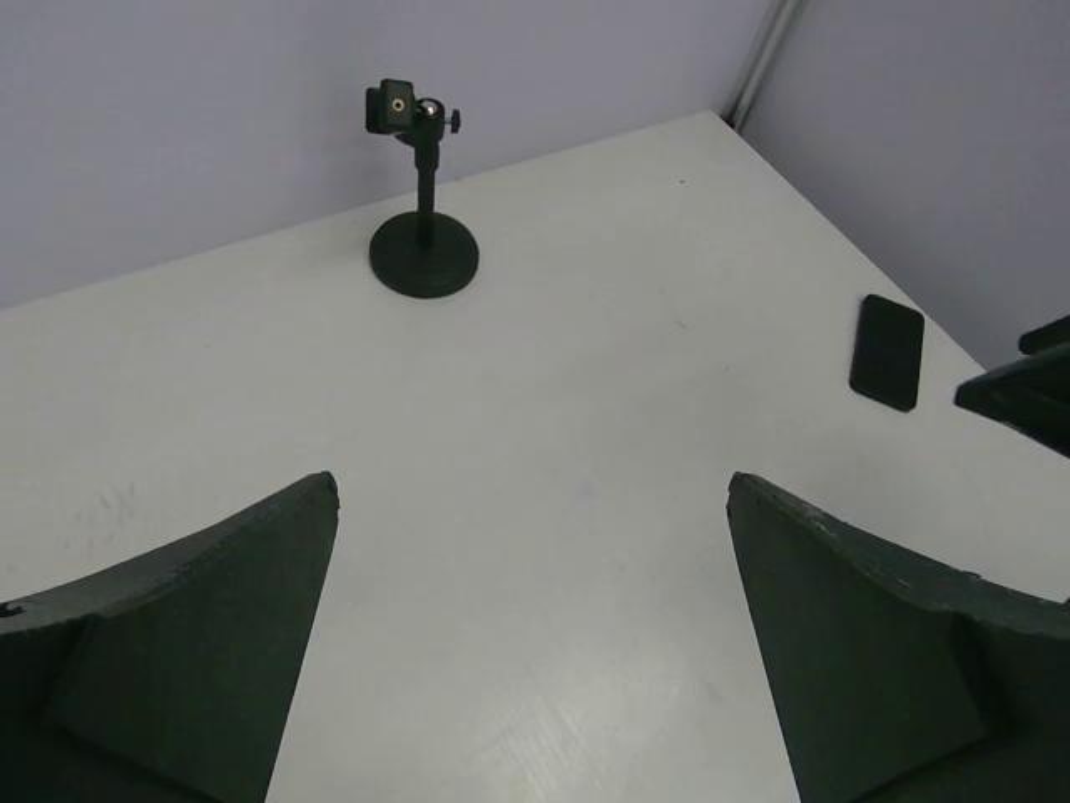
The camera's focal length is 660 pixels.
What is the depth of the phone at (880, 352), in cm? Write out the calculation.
Real span ≈ 7.7 cm
Opposite edges: (854, 348), (921, 358)
Span in the image = √((921 - 854)² + (358 - 348)²) = 68 px
Distance = focal length · real span / span in the image = 660 · 7.7 / 68 = 74.7 cm
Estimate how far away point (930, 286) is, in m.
0.80
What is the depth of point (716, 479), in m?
0.59
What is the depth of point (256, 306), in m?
0.61
